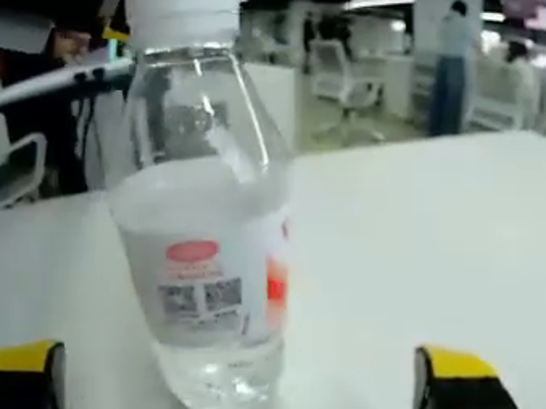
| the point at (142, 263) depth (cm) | 9.2 |
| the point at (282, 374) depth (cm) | 16.4 |
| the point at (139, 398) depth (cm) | 14.5 |
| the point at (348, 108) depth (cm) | 300.5 |
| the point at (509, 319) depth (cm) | 18.2 |
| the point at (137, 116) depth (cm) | 8.4 |
